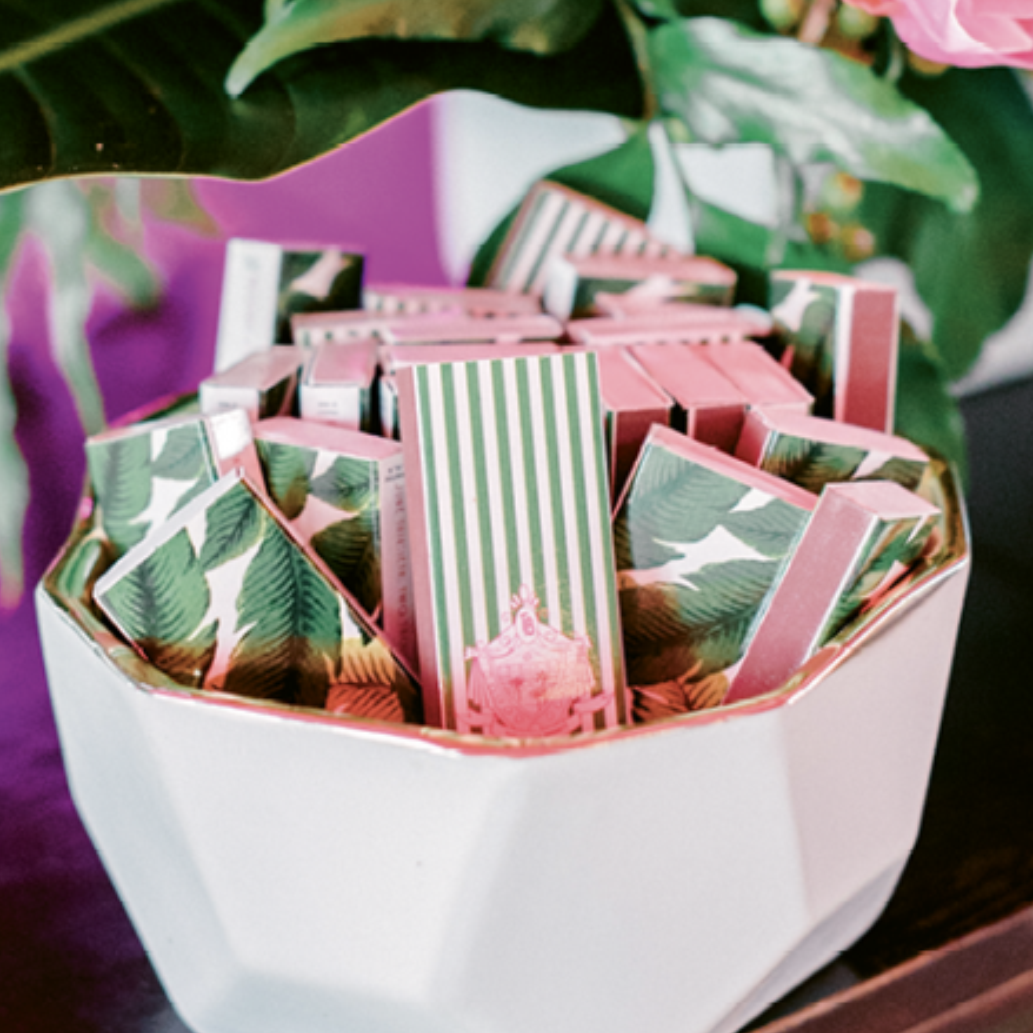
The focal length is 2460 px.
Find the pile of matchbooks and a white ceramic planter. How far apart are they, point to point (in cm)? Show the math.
Pile of matchbooks: pixel (521, 485), depth ~ 36.1 cm
White ceramic planter: pixel (500, 864), depth ~ 33.7 cm
Offset in the image plane ~ 4.9 cm
Depth offset = 36.1 - 33.7 = 2.4 cm
Straight-line distance = sqrt(offset in the image plane**2 + depth offset**2) = sqrt(4.9**2 + 2.4**2) = 5.5 cm
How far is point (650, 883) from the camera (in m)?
0.349
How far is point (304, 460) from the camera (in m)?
0.372
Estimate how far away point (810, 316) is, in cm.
42.0
